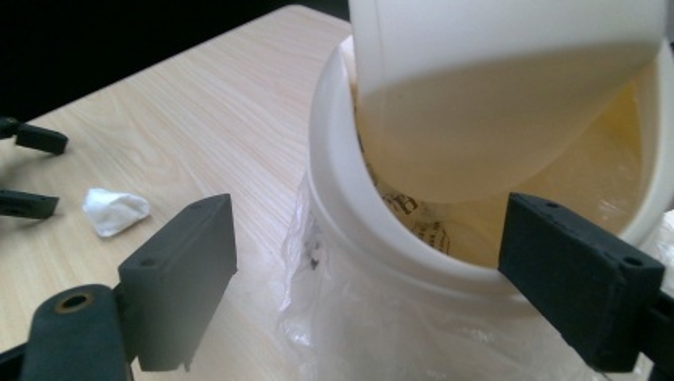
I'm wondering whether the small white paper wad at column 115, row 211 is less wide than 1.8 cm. No.
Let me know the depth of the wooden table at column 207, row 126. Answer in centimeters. 39 cm.
